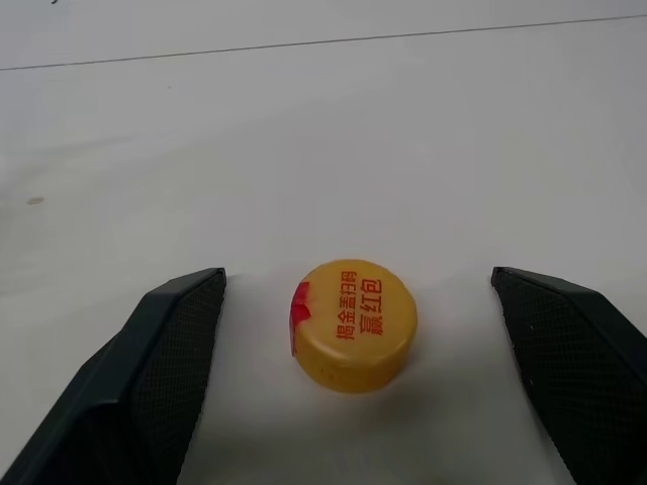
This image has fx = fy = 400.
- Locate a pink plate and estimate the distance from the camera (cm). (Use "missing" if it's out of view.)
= missing
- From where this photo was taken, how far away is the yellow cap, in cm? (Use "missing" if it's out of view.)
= 8.9
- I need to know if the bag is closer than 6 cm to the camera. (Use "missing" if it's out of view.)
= missing
